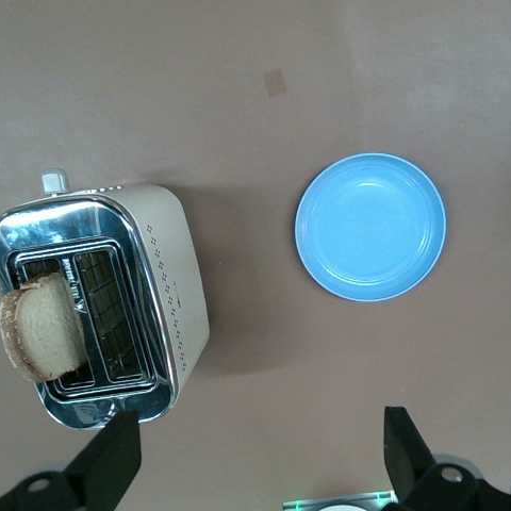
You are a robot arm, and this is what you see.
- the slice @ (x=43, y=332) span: 9.6cm
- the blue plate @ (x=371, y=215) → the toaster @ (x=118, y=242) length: 32.1cm
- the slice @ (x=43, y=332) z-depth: 39.2cm
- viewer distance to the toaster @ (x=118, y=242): 39.3cm
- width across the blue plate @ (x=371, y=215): 19.9cm
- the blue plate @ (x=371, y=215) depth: 55.6cm
